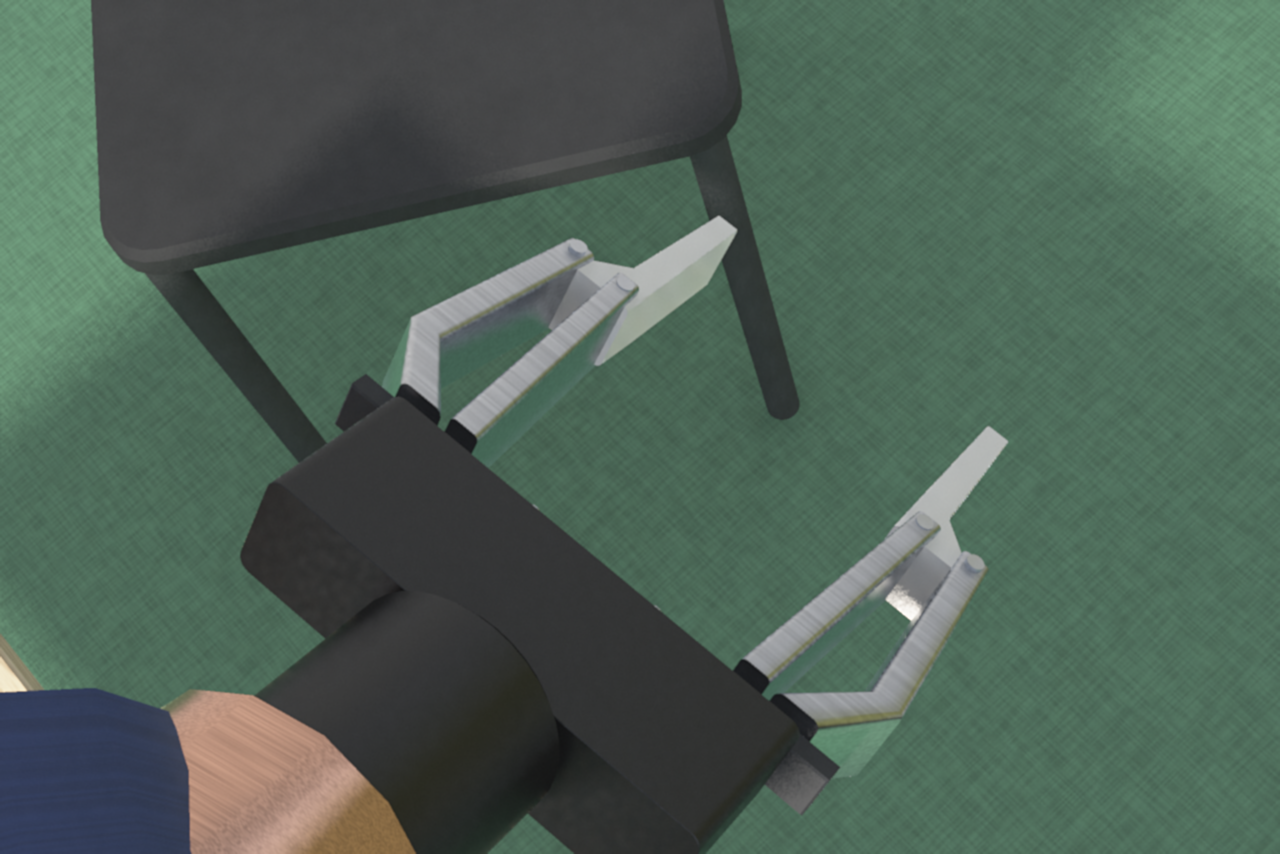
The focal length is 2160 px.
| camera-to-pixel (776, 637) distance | 46.4 centimeters |
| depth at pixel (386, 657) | 40.5 centimeters |
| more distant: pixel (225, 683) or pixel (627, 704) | pixel (225, 683) |
